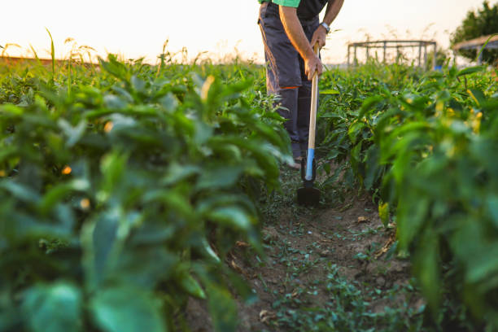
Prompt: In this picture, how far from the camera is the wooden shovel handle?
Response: Depth: 3.13 meters.

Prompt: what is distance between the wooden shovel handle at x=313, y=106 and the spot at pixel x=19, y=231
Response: The distance is about 2.05 meters.

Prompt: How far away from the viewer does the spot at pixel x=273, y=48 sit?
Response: Estimated at 3.62 meters.

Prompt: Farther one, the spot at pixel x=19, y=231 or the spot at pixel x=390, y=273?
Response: the spot at pixel x=390, y=273

